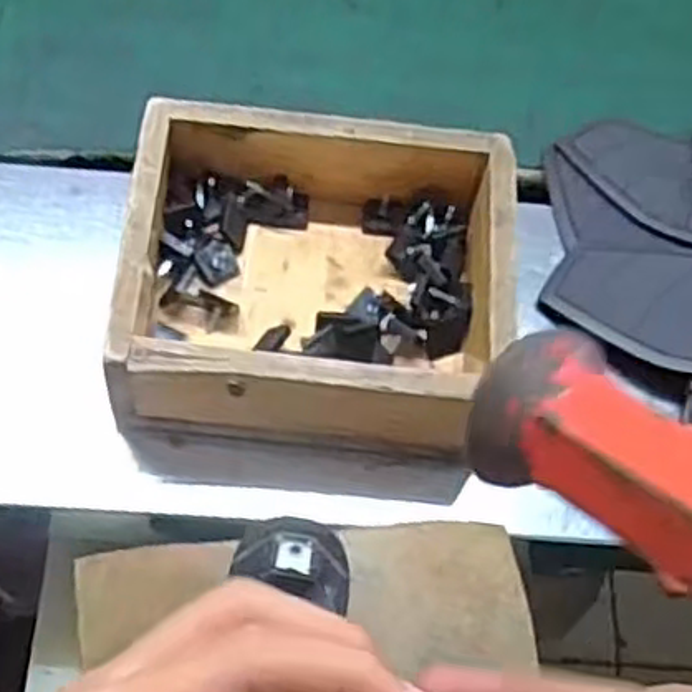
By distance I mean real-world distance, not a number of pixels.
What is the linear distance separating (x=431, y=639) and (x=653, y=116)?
366 millimetres

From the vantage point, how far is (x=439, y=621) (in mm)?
402

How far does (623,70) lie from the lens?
637 millimetres

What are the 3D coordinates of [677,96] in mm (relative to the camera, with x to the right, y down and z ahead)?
(195, -143, 633)

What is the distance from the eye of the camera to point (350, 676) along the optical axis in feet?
0.69

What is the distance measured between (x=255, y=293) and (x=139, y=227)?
0.07 meters

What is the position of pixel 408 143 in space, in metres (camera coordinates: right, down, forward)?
(0.028, -0.094, 0.494)

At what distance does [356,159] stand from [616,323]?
6.17 inches

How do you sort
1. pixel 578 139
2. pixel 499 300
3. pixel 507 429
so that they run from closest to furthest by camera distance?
pixel 507 429, pixel 499 300, pixel 578 139

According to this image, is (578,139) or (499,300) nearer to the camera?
(499,300)

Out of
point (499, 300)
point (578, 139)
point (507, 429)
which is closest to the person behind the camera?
point (507, 429)

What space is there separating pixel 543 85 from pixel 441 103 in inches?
2.52

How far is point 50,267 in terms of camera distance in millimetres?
517

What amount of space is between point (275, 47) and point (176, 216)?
0.575 feet

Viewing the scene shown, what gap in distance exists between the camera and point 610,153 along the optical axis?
59.8 cm

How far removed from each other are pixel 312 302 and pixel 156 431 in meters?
0.10

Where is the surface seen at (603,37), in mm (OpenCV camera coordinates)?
(154, -183, 649)

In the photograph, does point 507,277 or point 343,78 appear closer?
point 507,277

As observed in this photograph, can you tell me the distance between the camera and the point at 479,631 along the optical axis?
0.40 m

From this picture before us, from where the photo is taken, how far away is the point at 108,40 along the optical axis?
0.63 metres

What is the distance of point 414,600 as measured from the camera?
15.96 inches

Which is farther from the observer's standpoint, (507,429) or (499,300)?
(499,300)

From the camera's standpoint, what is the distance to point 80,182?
0.54 metres
